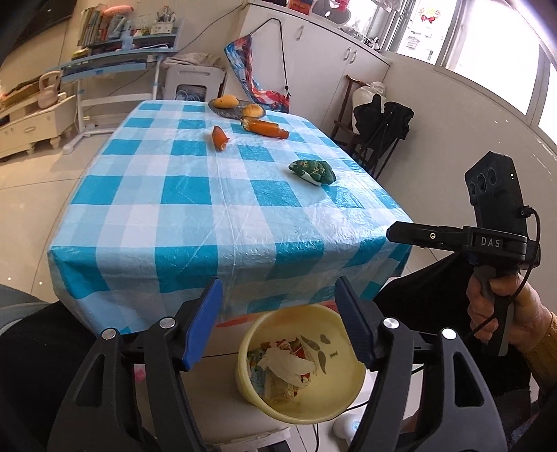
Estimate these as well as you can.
| the yellow bin at (343, 382) depth (from camera) | 324 mm |
| 3D dist the green plush toy at (312, 170) to the blue-and-white table at (195, 216) | 184 mm |
| the green plush toy at (312, 170) depth (from camera) | 306 mm |
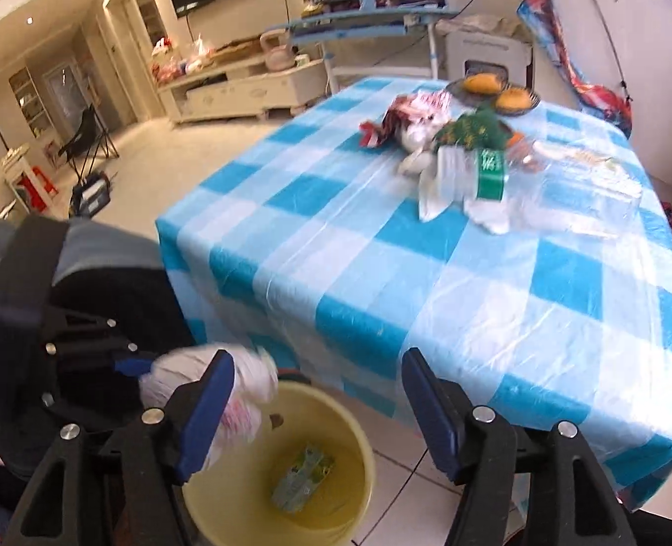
| pixel (568, 201) depth (from camera) | 203 mm |
| 3D dist pixel (396, 458) to the green toy at (473, 132) | 495 mm |
| the plastic bottle at (473, 174) depth (from camera) | 183 mm |
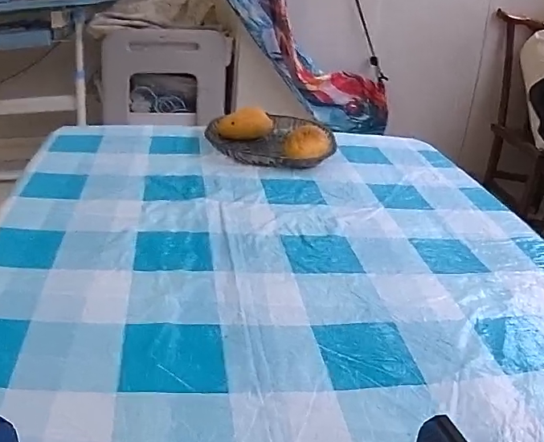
| pixel (41, 268) depth (from camera) | 309 mm |
| 3D dist pixel (110, 409) to the fruit bowl at (271, 139) | 410 mm |
| the fruit bowl at (271, 139) depth (from camera) | 570 mm |
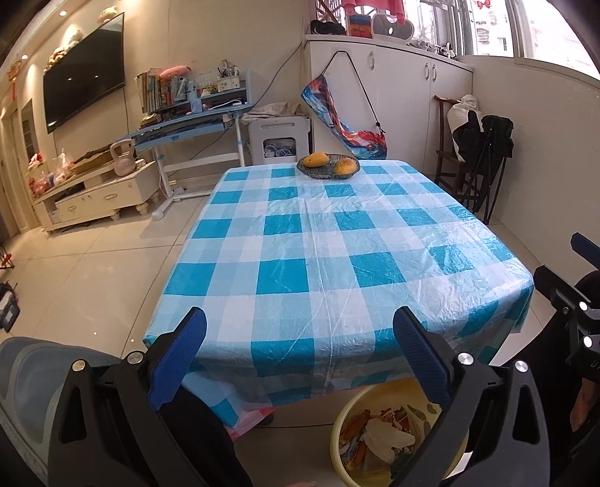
| the table at (337, 240) depth (from camera) | 311 mm |
| 3D dist the table at (337, 240) to the dark woven dish at (328, 166) | 306 mm |
| the dark woven dish at (328, 166) depth (from camera) | 554 mm |
